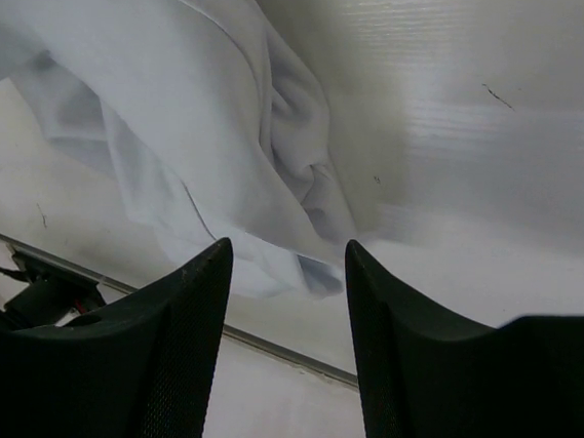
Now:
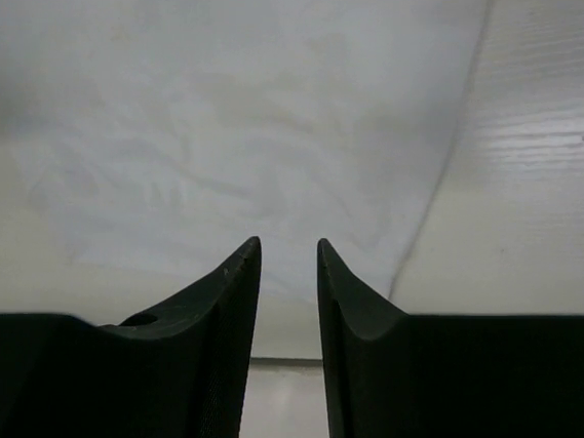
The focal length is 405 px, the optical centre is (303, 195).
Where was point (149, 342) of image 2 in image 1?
on the gripper
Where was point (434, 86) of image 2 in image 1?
[580, 113]
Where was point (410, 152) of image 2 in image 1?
[513, 191]
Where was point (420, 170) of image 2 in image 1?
[520, 217]
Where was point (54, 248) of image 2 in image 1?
[101, 182]
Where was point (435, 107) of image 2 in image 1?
[571, 141]
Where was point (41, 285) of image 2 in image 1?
[90, 212]
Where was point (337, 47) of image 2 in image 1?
[447, 28]
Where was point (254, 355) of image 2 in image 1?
[276, 340]
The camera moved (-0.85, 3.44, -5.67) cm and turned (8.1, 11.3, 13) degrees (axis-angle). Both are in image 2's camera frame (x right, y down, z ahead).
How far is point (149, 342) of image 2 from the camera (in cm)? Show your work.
Match in image 1: it moves with the camera, so can't triangulate
Depth ≈ 4.6 cm
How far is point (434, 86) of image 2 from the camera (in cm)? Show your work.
Match in image 1: (580, 113)
Lens distortion: small
With the camera's turn undone = (580, 113) rotated by (-8.1, -11.3, -13) degrees = (455, 132)
Disparity in y = 132 − 86 = 46 px
Pixels from centre = 132 − 195 = -63 px
Depth = (focal length × move down − pixels from centre × move ahead) ÷ disparity = (405 × 3.44 − (-63) × (-5.67)) ÷ 46 = (1393.2 − 357.21) ÷ 46 = 1035.99 ÷ 46 = 22.5 cm
